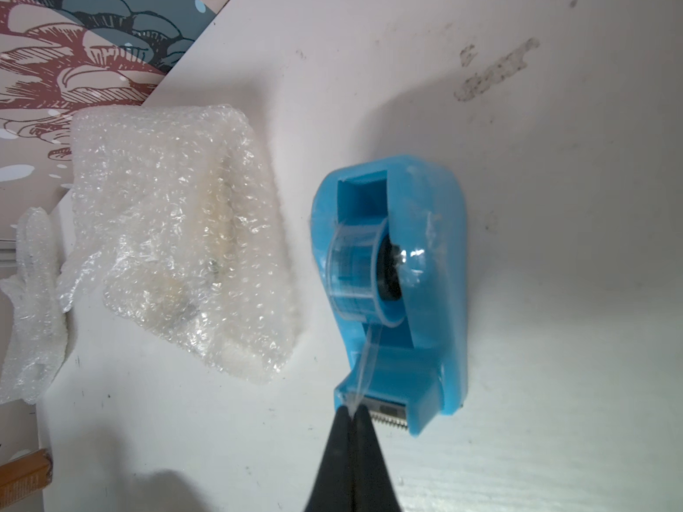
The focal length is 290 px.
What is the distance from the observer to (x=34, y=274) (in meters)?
0.41

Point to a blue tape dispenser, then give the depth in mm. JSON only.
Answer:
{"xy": [392, 284], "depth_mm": 107}

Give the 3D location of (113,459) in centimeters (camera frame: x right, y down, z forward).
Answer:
(-25.8, 21.5, 34.2)

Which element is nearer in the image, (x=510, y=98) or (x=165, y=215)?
(x=510, y=98)

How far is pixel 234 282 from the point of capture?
0.18 metres

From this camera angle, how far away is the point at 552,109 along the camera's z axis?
109 mm

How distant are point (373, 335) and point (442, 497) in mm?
81

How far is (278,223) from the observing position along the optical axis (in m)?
0.19

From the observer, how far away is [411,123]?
14.0cm

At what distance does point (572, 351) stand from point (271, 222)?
15.9 centimetres

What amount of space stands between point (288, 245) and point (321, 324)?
5.0cm

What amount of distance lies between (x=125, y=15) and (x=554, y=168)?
0.34m

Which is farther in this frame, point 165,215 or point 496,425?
point 165,215

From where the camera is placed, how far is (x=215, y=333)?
18.3 centimetres

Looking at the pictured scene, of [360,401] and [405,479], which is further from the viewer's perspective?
[405,479]

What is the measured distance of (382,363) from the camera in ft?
0.39

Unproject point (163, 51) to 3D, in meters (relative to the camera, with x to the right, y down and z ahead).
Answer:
(-0.169, -0.181, 0.283)

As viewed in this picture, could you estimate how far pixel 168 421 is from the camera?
27.1cm
